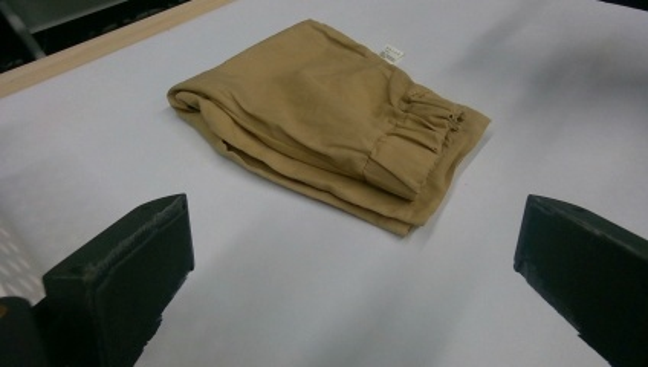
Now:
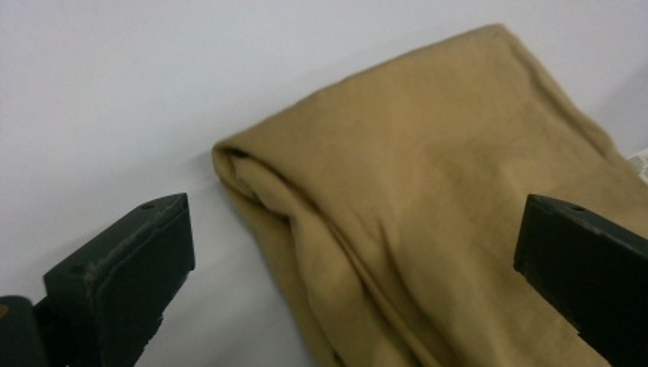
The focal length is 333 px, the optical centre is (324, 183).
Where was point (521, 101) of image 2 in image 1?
[323, 47]
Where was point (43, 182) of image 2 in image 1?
[101, 131]
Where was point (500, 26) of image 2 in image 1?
[308, 20]
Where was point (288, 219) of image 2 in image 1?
[200, 108]
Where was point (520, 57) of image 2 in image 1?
[320, 29]
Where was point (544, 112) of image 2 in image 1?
[335, 48]
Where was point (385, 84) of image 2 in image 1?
[245, 58]
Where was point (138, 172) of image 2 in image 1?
[139, 120]
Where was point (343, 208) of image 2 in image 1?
[217, 94]
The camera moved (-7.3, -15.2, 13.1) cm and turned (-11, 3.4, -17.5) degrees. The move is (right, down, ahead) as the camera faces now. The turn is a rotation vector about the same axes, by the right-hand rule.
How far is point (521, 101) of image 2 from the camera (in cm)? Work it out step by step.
Match in image 1: (323, 47)
Lens distortion: small
With the camera's turn undone = (323, 47) rotated by (11, -3.4, 17.5) degrees = (358, -30)
Parallax in x = 358 − 521 = -163 px
Pixels from centre = 358 − 324 = 34 px
Depth = (focal length × move right − pixels from centre × move ahead) ÷ parallax = (333 × (-7.3) − 34 × 13.1) ÷ (-163) = (-2430.9 − 445.4) ÷ (-163) = -2876.3 ÷ (-163) = 17.6 cm
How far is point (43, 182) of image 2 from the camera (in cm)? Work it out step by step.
Match in image 1: (101, 131)
Lens distortion: small
With the camera's turn undone = (101, 131) rotated by (11, -3.4, 17.5) degrees = (93, -18)
Parallax in y = -18 − 182 = -200 px
Pixels from centre = -18 − 183 = -201 px
Depth = (focal length × move down − pixels from centre × move ahead) ÷ parallax = (333 × (-15.2) − (-201) × 13.1) ÷ (-200) = (-5061.6 − (-2633.1)) ÷ (-200) = -2428.5 ÷ (-200) = 12.1 cm
